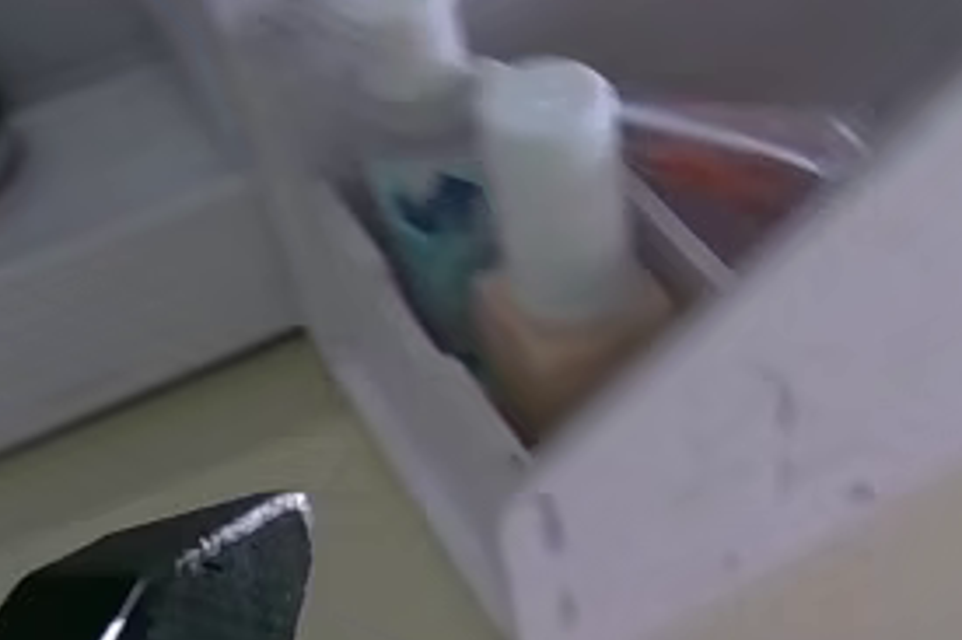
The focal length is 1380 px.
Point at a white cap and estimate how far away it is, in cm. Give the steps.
Position in the image: (397, 8)
Endpoints: (363, 49), (460, 11)
Size in pixels = √((460 - 363)² + (49 - 11)²) = 104 px
Actual size ≈ 2.1 cm
Distance = focal length × actual size / size in pixels = 1380 × 2.1 / 104 = 27.9 cm
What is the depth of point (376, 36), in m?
0.270
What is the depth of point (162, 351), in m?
0.341
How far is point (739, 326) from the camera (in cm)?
24.9
